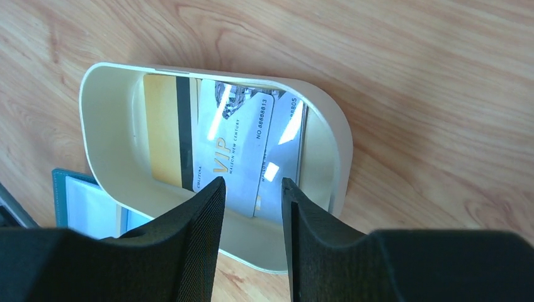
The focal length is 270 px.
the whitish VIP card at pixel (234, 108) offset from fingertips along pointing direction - 0.050 m
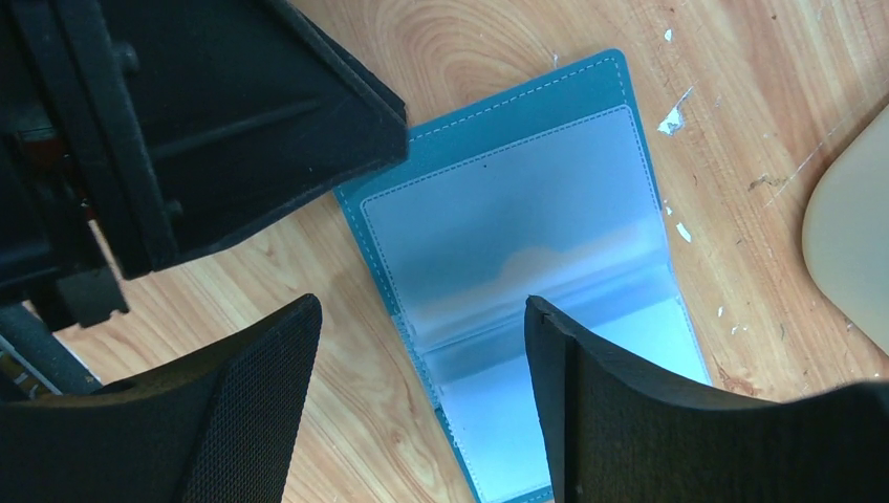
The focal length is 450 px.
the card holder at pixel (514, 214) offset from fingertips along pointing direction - 0.028 m
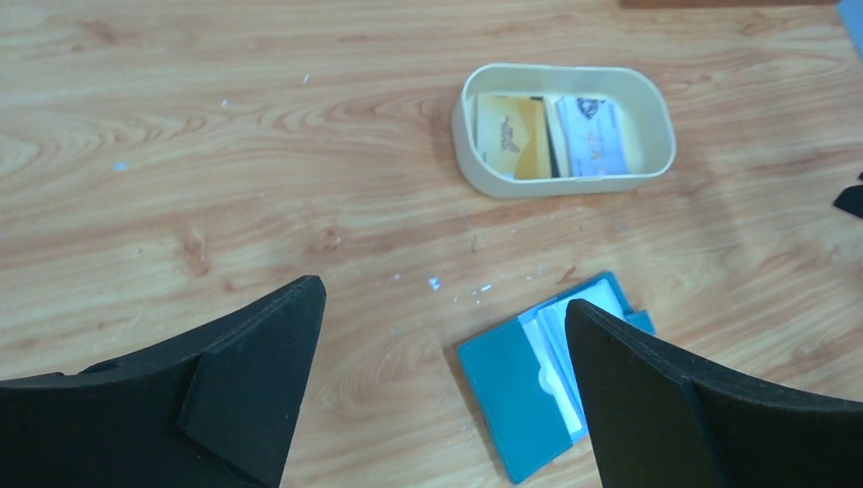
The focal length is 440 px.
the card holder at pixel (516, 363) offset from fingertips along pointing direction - 0.062 m
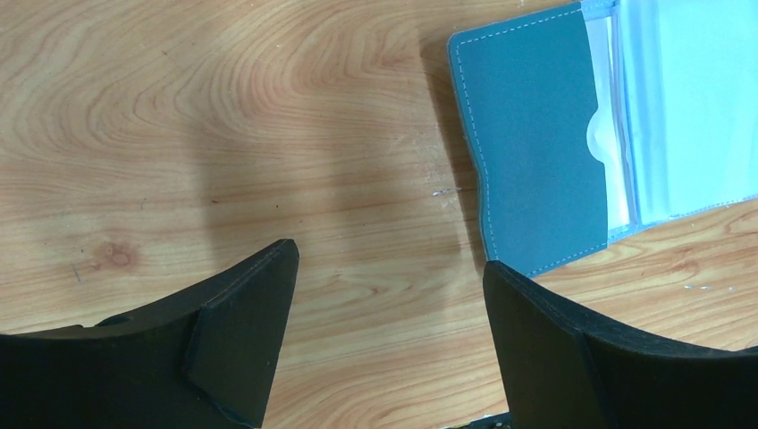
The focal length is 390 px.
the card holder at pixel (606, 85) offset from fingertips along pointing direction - 0.060 m
